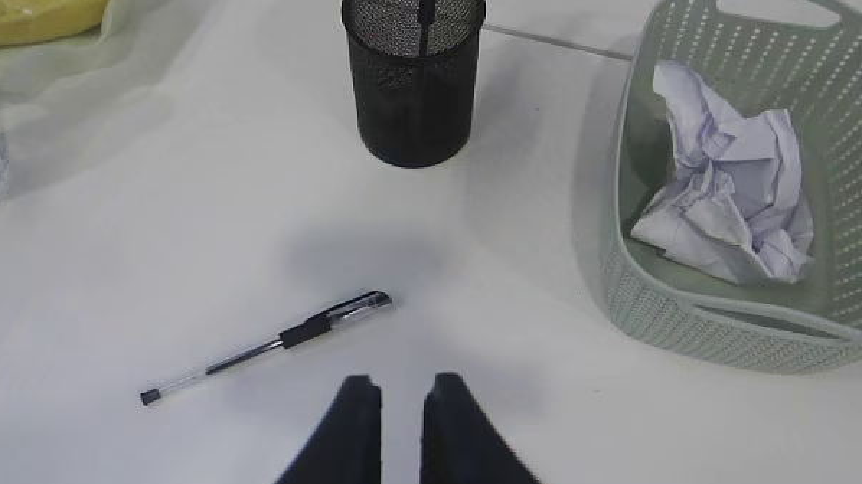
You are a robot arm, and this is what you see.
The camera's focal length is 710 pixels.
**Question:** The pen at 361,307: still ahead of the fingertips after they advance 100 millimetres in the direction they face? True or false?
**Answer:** True

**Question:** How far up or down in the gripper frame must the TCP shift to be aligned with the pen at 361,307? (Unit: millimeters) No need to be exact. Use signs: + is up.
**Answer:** -134

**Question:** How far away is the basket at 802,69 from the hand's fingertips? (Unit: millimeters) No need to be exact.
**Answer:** 440

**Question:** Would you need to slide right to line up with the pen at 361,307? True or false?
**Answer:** False

